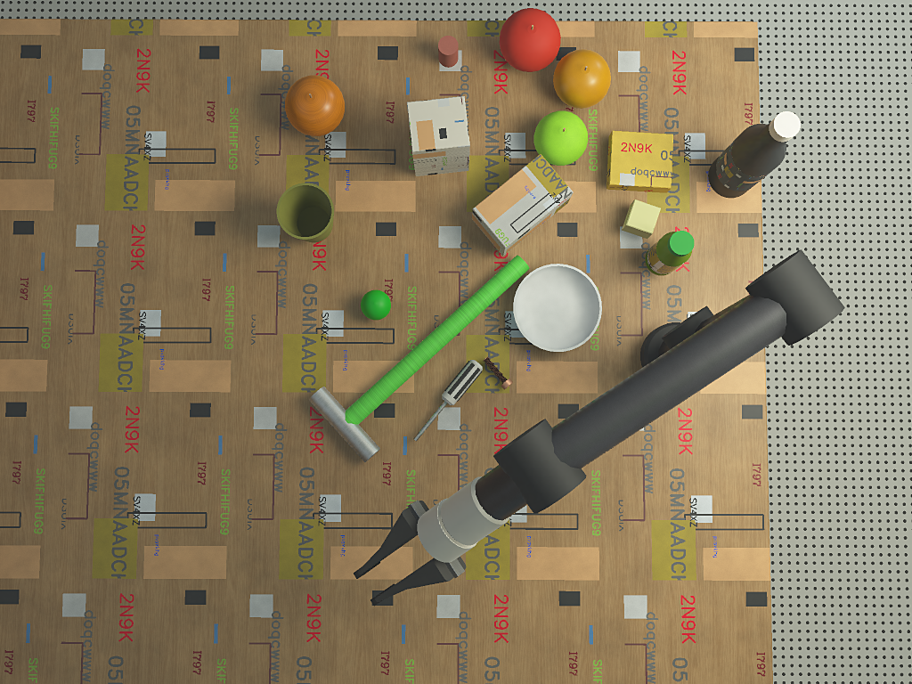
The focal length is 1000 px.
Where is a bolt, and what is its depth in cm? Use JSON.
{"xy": [498, 373], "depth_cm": 131.6}
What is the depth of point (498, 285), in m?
1.311
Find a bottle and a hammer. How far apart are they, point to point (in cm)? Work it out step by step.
Bottle: pixel (753, 156), depth: about 119.2 cm
Hammer: pixel (411, 363), depth: about 130.2 cm
Gap in the image plane: about 48.2 cm
Depth gap = 130.2 - 119.2 = 11.0 cm
Distance = sqrt(gap in the image plane^2 + depth gap^2) = sqrt(48.2^2 + 11.0^2) = 49.4 cm
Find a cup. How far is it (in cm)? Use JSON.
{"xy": [306, 212], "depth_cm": 134.1}
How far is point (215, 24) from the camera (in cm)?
136.7
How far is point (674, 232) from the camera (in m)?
1.245
